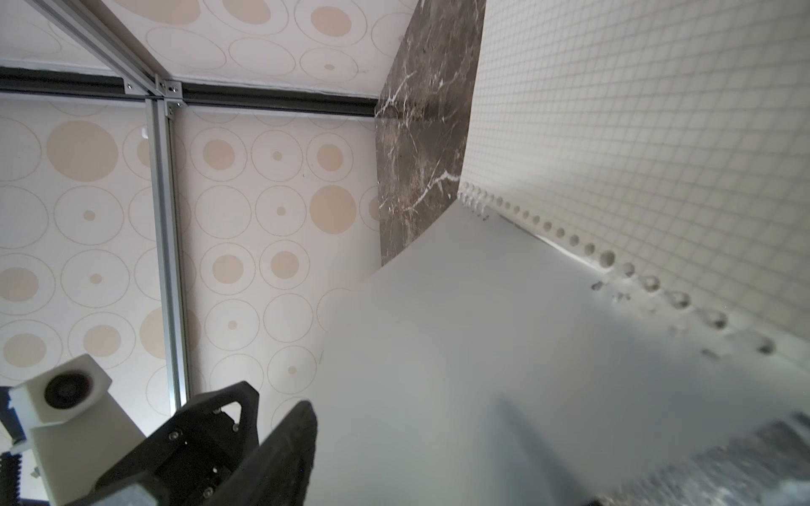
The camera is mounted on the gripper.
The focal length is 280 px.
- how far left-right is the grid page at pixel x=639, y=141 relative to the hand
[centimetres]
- right: 9.2 centimetres
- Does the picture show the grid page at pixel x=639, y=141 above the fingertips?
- yes
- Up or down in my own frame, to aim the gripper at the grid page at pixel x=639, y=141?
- up
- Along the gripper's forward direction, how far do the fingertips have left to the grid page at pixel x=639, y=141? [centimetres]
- 5.5 centimetres
